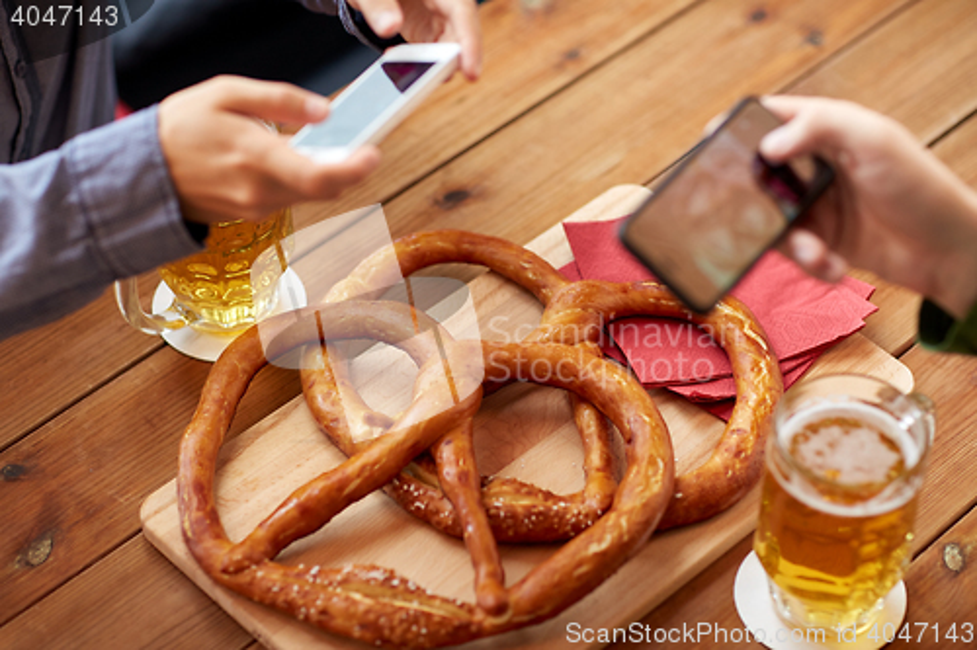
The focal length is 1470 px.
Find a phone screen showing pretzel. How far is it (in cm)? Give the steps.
Location: (722, 209)
Edges: (659, 278), (780, 121)
Size in pixels = sqrt((780 - 659)**2 + (278 - 121)**2) = 198 px
Real size ~ 9.8 cm
Depth = focal length * real size / size in pixels = 1470 * 9.8 / 198 = 72.8 cm
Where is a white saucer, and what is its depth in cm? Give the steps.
Location: (782, 631)
Edges: (735, 602), (897, 633)
Size in pixels = sqrt((897 - 735)**2 + (633 - 602)**2) = 165 px
Real size ~ 8.8 cm
Depth = focal length * real size / size in pixels = 1470 * 8.8 / 165 = 78.4 cm
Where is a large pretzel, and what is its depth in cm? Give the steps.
Location: (393, 451)
Edges: (178, 490), (671, 475)
Size in pixels = sqrt((671 - 178)**2 + (490 - 475)**2) = 493 px
Real size ~ 26.5 cm
Depth = focal length * real size / size in pixels = 1470 * 26.5 / 493 = 79.0 cm
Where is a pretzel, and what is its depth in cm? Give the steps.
Location: (565, 328)
Edges: (307, 367), (768, 430)
Size in pixels = sqrt((768 - 307)**2 + (430 - 367)**2) = 465 px
Real size ~ 27.0 cm
Depth = focal length * real size / size in pixels = 1470 * 27.0 / 465 = 85.4 cm
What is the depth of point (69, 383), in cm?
93.8
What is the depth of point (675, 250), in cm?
72.0
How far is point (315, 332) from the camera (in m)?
0.898
